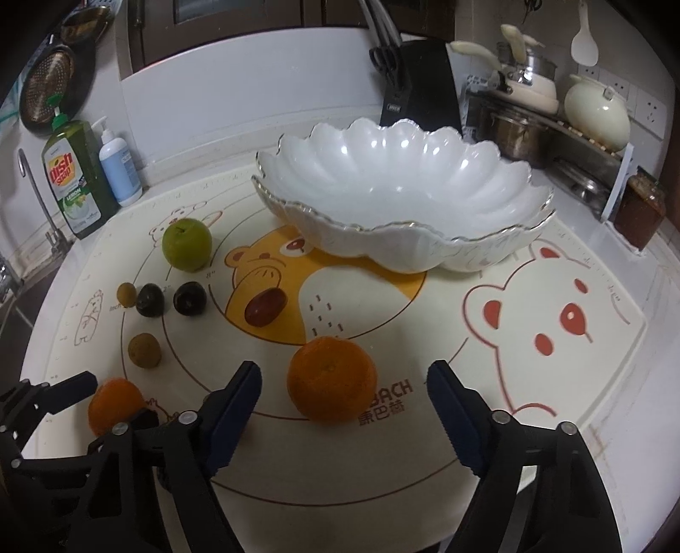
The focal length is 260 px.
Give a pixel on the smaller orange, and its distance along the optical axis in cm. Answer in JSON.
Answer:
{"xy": [332, 380], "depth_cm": 11.5}

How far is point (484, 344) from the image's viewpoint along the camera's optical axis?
0.160 metres

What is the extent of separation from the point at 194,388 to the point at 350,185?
264 millimetres

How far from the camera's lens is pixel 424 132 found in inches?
11.84

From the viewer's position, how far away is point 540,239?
241 mm

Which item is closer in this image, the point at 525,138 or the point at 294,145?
the point at 294,145

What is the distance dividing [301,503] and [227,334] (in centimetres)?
12.2

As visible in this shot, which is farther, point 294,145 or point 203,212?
point 203,212

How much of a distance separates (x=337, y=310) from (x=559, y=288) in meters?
0.213

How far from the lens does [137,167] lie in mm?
360

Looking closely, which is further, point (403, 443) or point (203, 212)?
point (203, 212)

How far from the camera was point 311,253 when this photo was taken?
0.225 meters

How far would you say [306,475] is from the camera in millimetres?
112

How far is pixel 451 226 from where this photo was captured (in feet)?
0.784

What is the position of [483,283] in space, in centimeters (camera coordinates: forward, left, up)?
(19.6, -11.6, 0.7)

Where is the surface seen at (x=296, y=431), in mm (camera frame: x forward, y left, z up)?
(129, 26, -76)

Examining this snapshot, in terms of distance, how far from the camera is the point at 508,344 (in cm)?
15.7

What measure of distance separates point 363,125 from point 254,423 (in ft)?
1.180
